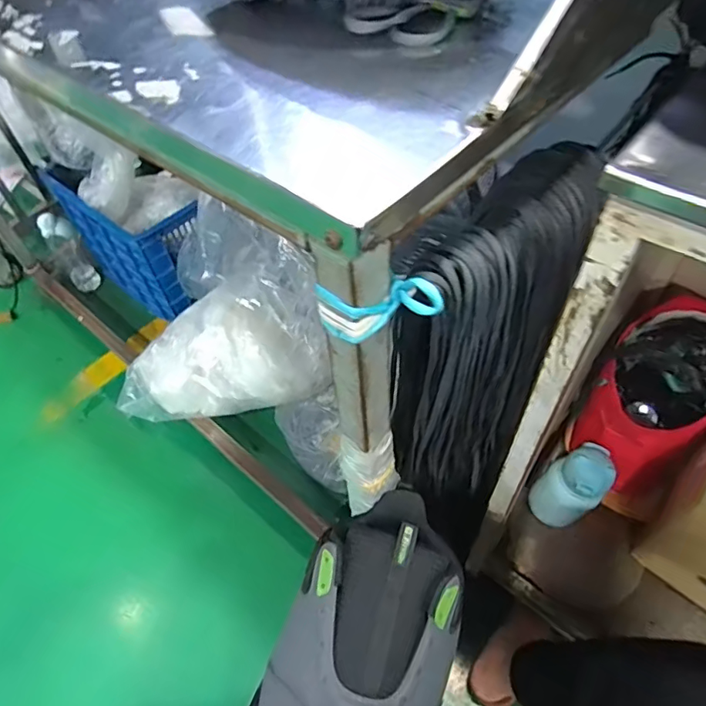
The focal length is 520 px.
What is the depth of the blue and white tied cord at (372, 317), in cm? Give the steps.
Edge pixels: (319, 316), (444, 306)
Physical size ≈ 7.0 cm
Size in the image = √((444 − 319)² + (316 − 306)²) = 125 px
Distance from the camera = focal length × physical size ÷ size in the image = 520 × 7.0 ÷ 125 = 29.1 cm
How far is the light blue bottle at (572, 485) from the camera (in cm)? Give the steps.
Edge pixels: (532, 513), (611, 459)
Physical size ≈ 14.9 cm
Size in the image = √((611 − 532)² + (513 − 459)²) = 96 px
Distance from the camera = focal length × physical size ÷ size in the image = 520 × 14.9 ÷ 96 = 80.7 cm
